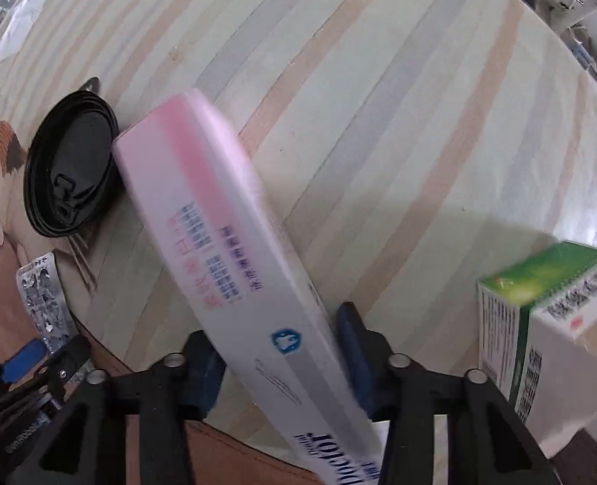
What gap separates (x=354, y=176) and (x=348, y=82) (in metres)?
0.044

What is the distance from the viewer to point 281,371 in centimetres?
8.8

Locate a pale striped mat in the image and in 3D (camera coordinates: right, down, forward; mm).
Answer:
(376, 94), at (36, -67, 108)

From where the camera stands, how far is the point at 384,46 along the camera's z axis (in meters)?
0.103

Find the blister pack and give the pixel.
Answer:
(46, 305)

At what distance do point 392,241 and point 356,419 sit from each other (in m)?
0.078

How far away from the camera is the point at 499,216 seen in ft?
0.368

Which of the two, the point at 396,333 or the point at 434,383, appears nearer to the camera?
the point at 434,383

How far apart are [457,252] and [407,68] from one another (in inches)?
3.62

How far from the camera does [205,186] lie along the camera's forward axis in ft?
0.253

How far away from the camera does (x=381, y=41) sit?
0.103m

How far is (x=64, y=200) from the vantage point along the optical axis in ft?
0.374

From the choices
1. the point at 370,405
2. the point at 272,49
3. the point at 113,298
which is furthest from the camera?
the point at 113,298

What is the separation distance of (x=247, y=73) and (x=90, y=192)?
0.102m

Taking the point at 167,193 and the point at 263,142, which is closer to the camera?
the point at 167,193

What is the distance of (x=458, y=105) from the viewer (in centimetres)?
10.5

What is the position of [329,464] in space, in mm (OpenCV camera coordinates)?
(17, 109, 101)

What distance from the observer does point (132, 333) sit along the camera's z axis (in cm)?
13.4

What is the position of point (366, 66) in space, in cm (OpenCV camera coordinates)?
(3.3, -8.2, 10.6)
